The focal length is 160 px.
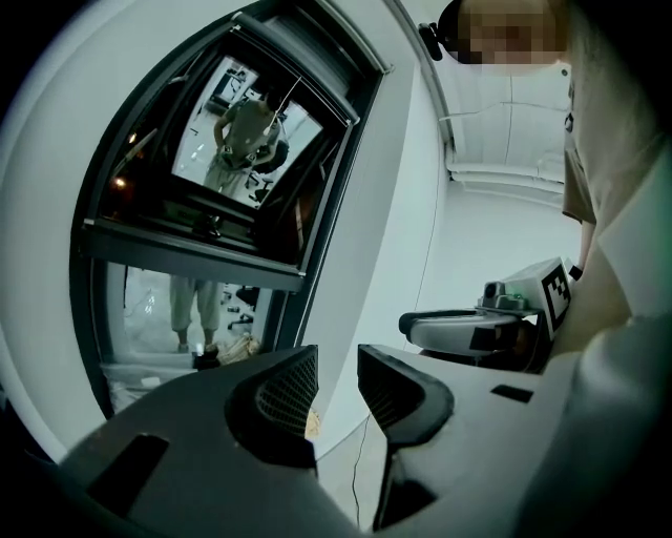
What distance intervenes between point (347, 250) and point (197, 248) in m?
0.471

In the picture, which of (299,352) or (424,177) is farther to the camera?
(424,177)

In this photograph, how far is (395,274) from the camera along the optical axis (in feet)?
2.082

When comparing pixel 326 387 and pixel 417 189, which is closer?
pixel 326 387

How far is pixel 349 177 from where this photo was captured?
639 mm

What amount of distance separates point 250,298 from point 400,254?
1794 mm

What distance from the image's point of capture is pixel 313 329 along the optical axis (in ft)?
2.007

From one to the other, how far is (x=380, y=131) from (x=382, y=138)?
5.5 centimetres

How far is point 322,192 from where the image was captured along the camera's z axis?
2.025 ft

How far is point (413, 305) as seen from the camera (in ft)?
3.382

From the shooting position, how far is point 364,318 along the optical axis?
1.699ft

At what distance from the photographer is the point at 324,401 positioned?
512 mm

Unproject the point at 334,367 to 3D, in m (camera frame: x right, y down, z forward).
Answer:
(-0.008, 0.356, 0.519)

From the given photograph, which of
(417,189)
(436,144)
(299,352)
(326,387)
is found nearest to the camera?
(299,352)

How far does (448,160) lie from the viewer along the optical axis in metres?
1.309

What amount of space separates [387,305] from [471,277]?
1.466 metres

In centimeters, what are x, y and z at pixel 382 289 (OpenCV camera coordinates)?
(16.9, 7.8, 57.0)
